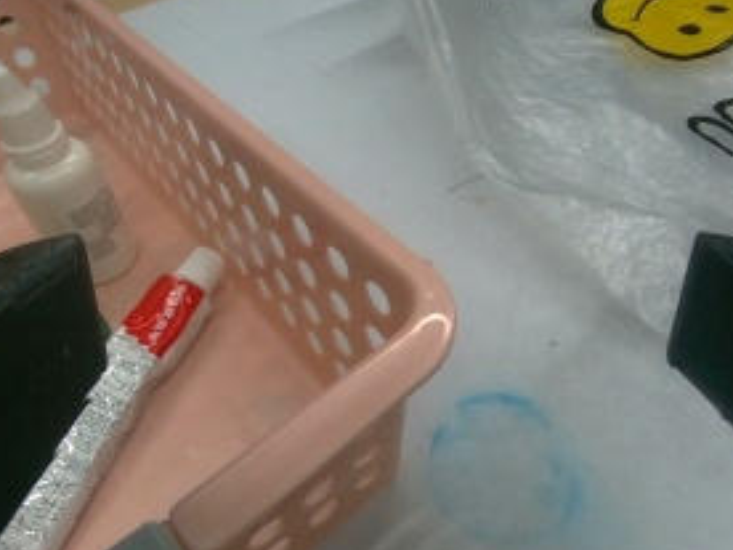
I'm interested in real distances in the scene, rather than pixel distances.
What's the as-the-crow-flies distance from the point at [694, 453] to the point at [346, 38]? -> 29 cm
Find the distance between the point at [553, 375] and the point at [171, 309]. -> 13 cm
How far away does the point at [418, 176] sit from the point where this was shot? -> 27 cm
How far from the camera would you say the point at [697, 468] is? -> 17 cm
